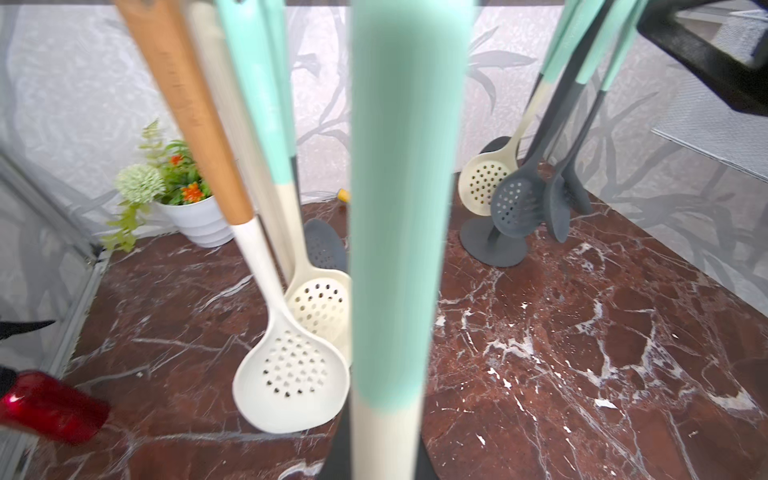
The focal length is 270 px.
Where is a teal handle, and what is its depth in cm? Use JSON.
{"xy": [244, 25], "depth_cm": 12.9}
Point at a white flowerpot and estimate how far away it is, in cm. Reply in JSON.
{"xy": [198, 219], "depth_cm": 47.9}
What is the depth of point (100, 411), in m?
0.339
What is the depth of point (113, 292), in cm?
46.8
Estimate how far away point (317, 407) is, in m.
0.283
